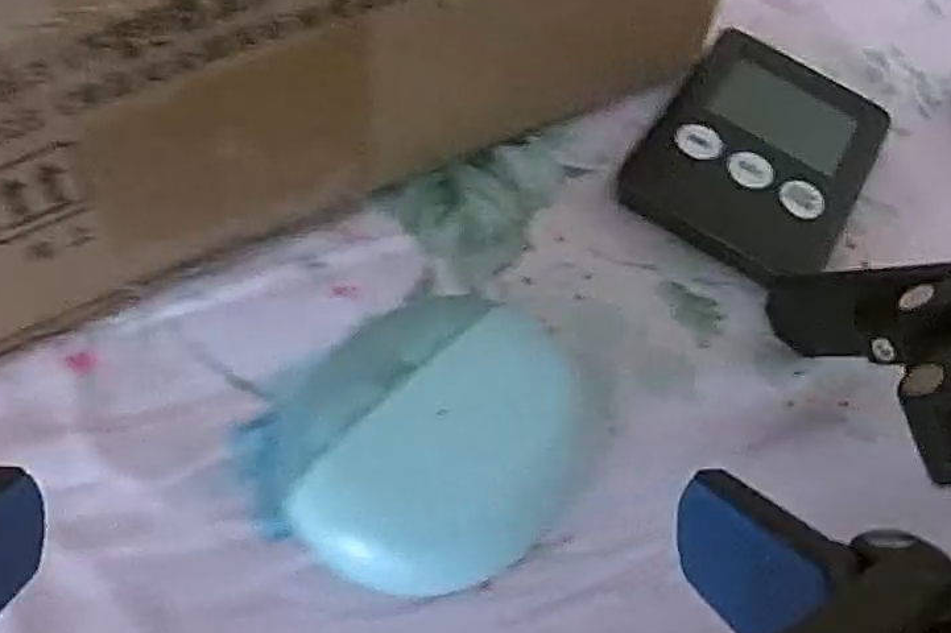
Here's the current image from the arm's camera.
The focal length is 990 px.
The real-world width of the teal case is close to 0.058 m.
From the viewpoint of this photo, the cardboard box is 0.167 m away.
Measured in 3D, the distance from the teal case at pixel (439,449) to the cardboard box at pixel (162,125) is 0.073 m.
